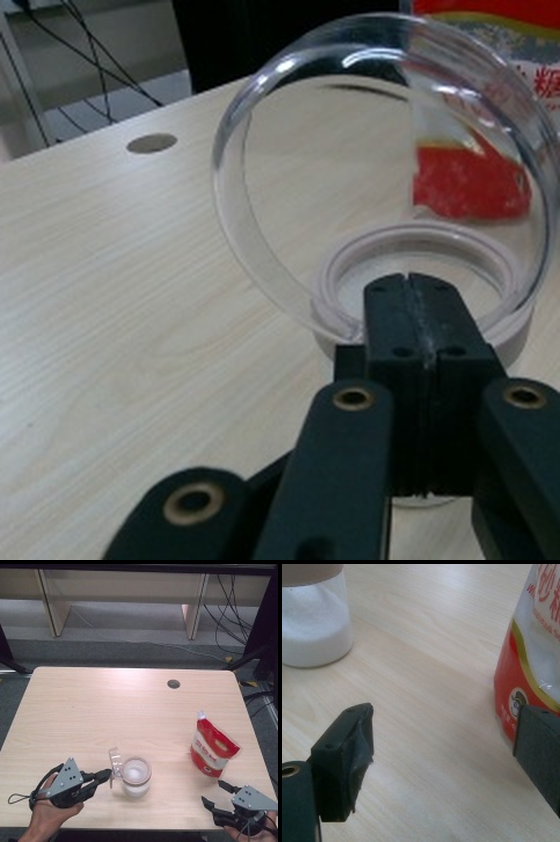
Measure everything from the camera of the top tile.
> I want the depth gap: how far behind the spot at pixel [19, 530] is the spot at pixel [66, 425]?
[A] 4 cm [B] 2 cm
[A] 4 cm
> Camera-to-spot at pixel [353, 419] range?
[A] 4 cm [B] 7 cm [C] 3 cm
[B] 7 cm
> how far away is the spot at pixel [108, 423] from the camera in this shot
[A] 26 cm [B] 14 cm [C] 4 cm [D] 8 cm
[A] 26 cm
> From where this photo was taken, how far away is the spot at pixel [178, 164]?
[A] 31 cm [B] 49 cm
[B] 49 cm
